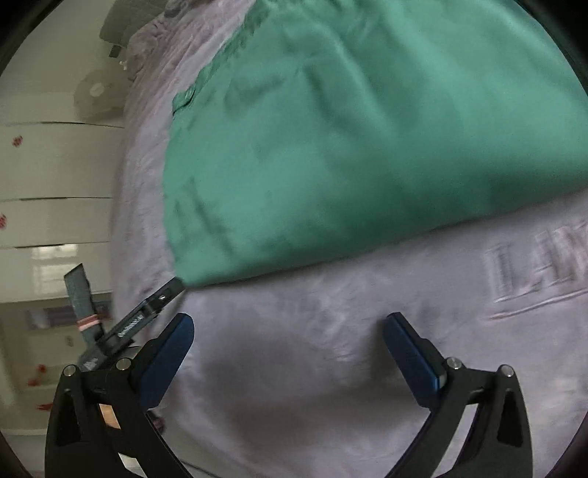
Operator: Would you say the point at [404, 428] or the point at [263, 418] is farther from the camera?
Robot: the point at [263, 418]
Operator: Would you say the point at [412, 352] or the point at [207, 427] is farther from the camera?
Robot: the point at [207, 427]
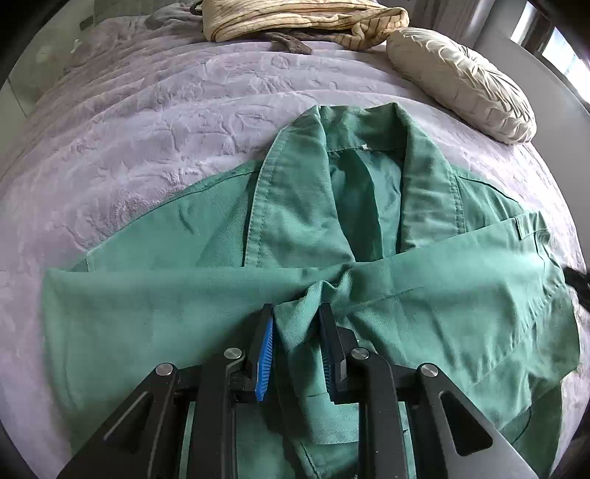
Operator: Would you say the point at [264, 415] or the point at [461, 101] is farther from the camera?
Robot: the point at [461, 101]
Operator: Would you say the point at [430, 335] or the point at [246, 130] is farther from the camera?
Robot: the point at [246, 130]
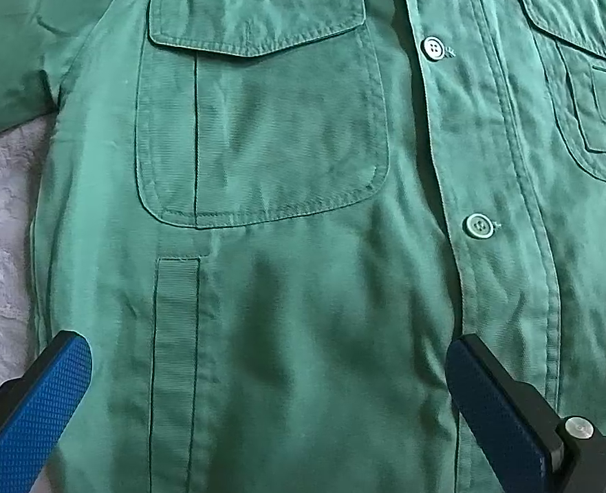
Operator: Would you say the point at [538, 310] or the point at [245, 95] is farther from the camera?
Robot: the point at [245, 95]
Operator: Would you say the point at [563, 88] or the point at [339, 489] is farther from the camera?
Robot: the point at [563, 88]
